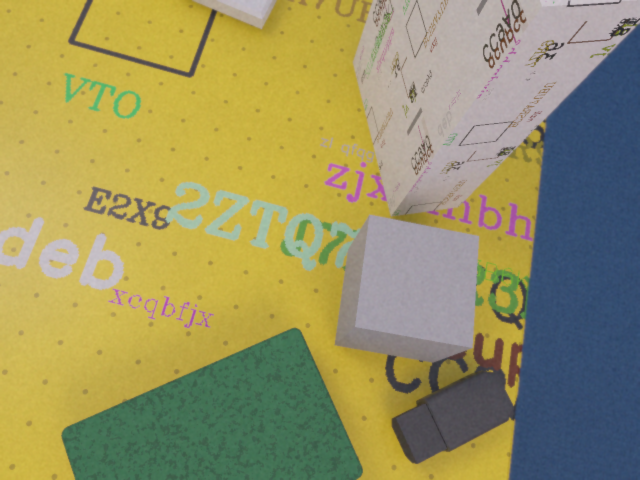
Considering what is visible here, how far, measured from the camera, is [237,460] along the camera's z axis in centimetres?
22.9

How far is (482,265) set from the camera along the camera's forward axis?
301 mm

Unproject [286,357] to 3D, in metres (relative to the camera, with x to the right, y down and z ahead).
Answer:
(-0.014, 0.050, 0.245)

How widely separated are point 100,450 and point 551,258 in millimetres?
1148

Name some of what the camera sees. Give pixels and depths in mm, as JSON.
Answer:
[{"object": "cube", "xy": [408, 290], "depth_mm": 238}, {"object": "plug", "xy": [453, 416], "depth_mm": 257}]

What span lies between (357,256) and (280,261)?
0.150ft

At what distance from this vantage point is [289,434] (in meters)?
0.235

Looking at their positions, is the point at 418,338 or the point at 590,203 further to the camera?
the point at 590,203

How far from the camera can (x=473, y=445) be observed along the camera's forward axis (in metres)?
0.270

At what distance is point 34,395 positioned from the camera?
0.250m

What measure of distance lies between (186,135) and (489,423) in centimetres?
20.3

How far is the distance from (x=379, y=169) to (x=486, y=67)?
0.411ft

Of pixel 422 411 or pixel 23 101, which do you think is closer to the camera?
pixel 422 411

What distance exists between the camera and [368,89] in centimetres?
30.8

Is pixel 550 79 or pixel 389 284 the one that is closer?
pixel 550 79

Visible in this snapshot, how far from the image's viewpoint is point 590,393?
1.134 m

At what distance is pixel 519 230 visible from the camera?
31.0cm

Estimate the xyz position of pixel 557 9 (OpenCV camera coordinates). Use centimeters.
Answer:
(6.5, -6.3, 15.7)
